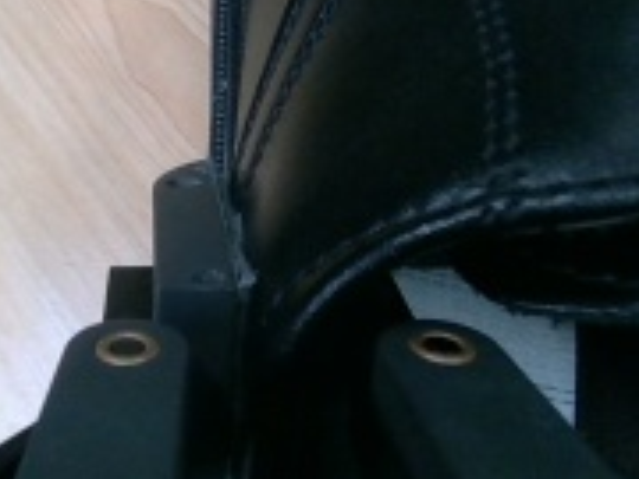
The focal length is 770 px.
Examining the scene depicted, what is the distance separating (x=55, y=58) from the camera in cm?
23.7

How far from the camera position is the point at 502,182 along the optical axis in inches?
2.89

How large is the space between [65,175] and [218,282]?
16.1 centimetres

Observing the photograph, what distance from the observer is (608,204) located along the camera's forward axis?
72 millimetres

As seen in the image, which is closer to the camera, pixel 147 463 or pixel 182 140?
pixel 147 463

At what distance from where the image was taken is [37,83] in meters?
0.238

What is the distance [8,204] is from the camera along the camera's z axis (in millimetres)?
233

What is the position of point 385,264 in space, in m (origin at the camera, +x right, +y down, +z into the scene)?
(0.006, 0.002, 0.077)

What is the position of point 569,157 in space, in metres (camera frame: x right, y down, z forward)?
(0.022, -0.007, 0.074)

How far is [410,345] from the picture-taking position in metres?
0.078

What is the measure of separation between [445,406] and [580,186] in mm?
23

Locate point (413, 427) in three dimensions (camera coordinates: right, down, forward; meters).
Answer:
(0.007, 0.016, 0.068)

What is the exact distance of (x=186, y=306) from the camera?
0.273 feet

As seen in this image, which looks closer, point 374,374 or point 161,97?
point 374,374

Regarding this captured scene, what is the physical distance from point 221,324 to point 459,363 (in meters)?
0.025

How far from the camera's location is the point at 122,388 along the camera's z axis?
0.068 meters

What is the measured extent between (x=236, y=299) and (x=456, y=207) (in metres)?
0.026

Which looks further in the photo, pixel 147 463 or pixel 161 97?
pixel 161 97

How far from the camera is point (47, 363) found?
22.1 centimetres

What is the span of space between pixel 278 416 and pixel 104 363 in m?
0.021
